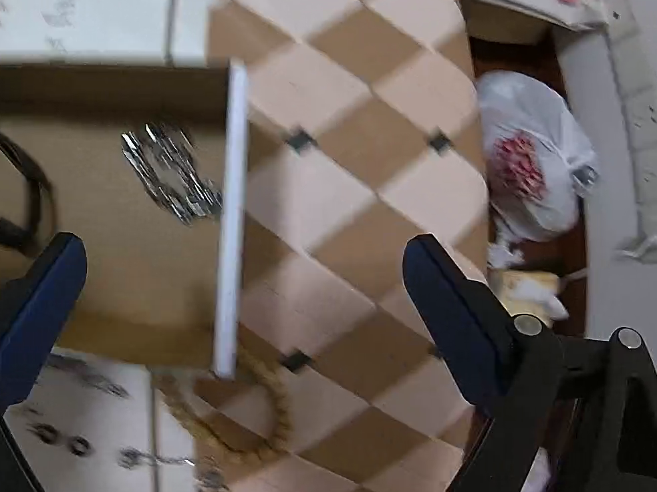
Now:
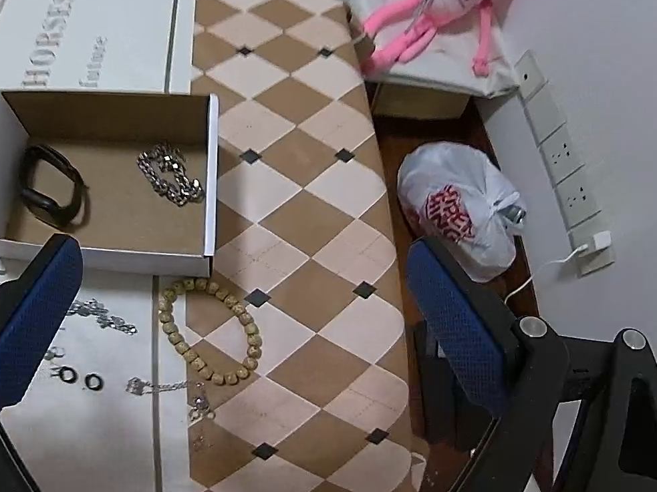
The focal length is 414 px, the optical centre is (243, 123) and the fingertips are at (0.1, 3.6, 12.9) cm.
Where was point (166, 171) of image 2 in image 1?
[167, 168]
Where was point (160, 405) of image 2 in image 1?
[160, 476]
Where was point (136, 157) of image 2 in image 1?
[124, 143]
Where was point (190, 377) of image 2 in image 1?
[198, 450]
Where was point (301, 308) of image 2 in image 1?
[352, 372]
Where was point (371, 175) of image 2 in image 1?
[472, 175]
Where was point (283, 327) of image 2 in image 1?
[325, 398]
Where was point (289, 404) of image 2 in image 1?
[321, 479]
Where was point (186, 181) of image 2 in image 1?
[197, 185]
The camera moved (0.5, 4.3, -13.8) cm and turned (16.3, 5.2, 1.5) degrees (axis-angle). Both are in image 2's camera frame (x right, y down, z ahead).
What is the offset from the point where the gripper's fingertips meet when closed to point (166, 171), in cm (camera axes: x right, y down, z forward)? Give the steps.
In image 1: (167, 168)
Lens distortion: small
Without the rotation = (167, 168) rotated by (-16.3, -5.2, -1.5) degrees = (123, 300)
Disparity in y = 300 − 171 = 129 px
Pixels from centre = 300 − 123 = 177 px
Depth = (focal length × move down − pixels from centre × move ahead) / disparity = (414 × 4.3 − 177 × (-13.8)) / 129 = (1780.2 − (-2442.6)) / 129 = 4222.8 / 129 = 32.7 cm
Right of the camera ≈ -6.3 cm
Down from the camera ≈ 3.9 cm
Offset = (right, down, depth) − fingertips = (-6.3, 3.9, 32.7) − (0.1, 3.6, 12.9) = (-6.4, 0.3, 19.8) cm
If I closed now, would that point be between the fingertips? no
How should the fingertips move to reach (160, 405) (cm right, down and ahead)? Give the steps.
In image 1: (160, 476)
Lens distortion: too large to triangulate
Estimated depth ≈ 23.7 cm
Right of the camera ≈ -5.9 cm
Down from the camera ≈ 19.9 cm
Offset = (right, down, depth) − fingertips = (-5.9, 19.9, 23.7) − (0.1, 3.6, 12.9) = (-6.0, 16.3, 10.8) cm
If I closed now, would that point be between the fingertips? no
